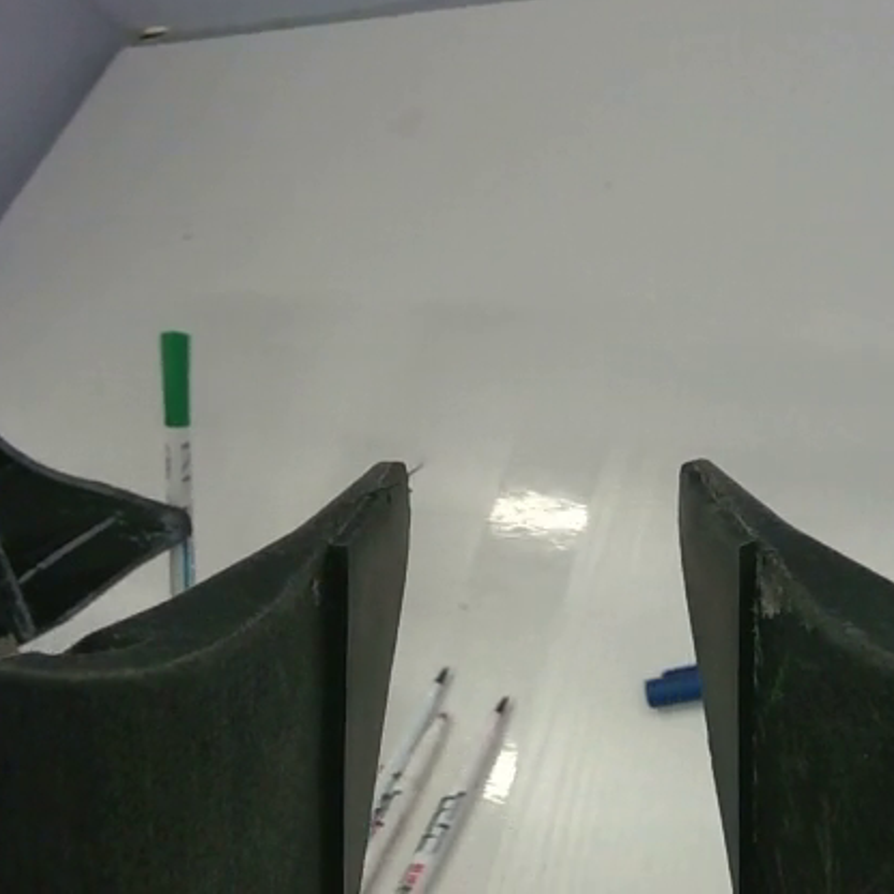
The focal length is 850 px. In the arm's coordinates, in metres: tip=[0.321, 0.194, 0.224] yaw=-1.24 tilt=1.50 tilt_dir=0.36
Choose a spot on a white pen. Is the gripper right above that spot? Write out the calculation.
White pen: at (452, 809)
Spot straight below the gripper: (746, 729)
Offset right in the image ≈ -0.115 m
Offset up in the image ≈ -0.022 m
Image right, in the arm's axes = (cos(yaw), sin(yaw)) = (cos(-1.24), sin(-1.24)) = (0.325, -0.946)
Image up, in the arm's axes = (-sin(yaw), cos(yaw)) = (0.946, 0.325)
Move = offset right × image right + offset up × image up = -0.115 × (0.325, -0.946) + (-0.022) × (0.946, 0.325) = (-0.058, 0.102) m
New position = tip + move = (0.321, 0.194) + (-0.058, 0.102) = (0.263, 0.296) m
Length of the move = √((-0.058)² + 0.102²) = 0.117 m
Lined up (within 0.02 m)? 0.117 ≥ 0.02, so no
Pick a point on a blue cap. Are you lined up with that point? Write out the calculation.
Blue cap: at (680, 684)
Spot straight below the gripper: (746, 729)
Offset right in the image ≈ -0.022 m
Offset up in the image ≈ 0.017 m
Image right, in the arm's axes = (cos(yaw), sin(yaw)) = (cos(-1.24), sin(-1.24)) = (0.325, -0.946)
Image up, in the arm's axes = (-sin(yaw), cos(yaw)) = (0.946, 0.325)
Move = offset right × image right + offset up × image up = -0.022 × (0.325, -0.946) + 0.017 × (0.946, 0.325) = (0.009, 0.026) m
New position = tip + move = (0.321, 0.194) + (0.009, 0.026) = (0.330, 0.220) m
Length of the move = √(0.009² + 0.026²) = 0.028 m
Lined up (within 0.02 m)? 0.028 ≥ 0.02, so no
